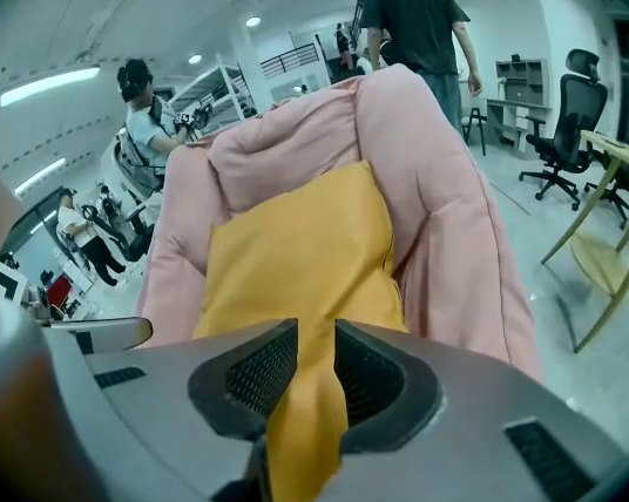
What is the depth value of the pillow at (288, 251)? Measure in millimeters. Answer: 220 millimetres
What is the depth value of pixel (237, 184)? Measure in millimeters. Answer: 376 millimetres
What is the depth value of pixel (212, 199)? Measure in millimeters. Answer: 394 millimetres
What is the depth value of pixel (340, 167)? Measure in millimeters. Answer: 295 millimetres
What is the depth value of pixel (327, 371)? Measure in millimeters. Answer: 145 millimetres
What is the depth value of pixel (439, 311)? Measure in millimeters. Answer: 170 millimetres
